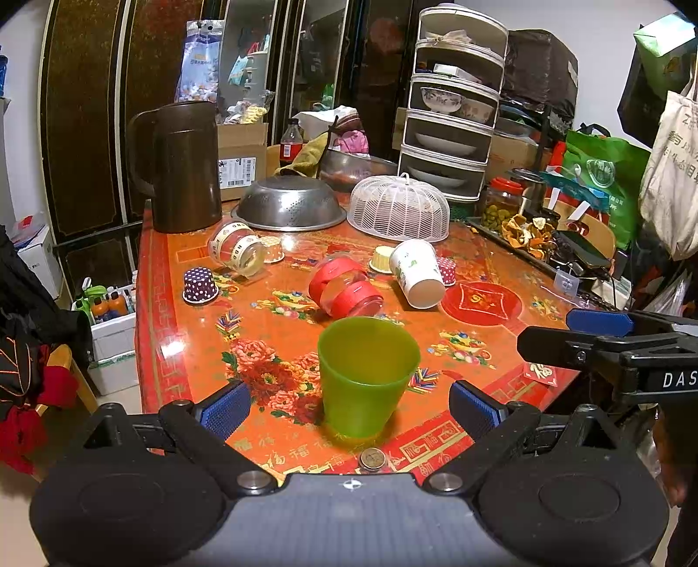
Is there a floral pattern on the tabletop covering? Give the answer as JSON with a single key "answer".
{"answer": "yes"}

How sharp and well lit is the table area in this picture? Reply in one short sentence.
The table area is brightly lit and mostly clear, with some glare on its shiny surface.

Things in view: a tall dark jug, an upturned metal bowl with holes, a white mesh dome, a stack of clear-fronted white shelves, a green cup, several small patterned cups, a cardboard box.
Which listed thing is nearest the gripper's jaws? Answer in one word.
Cup

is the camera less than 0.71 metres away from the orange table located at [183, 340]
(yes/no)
yes

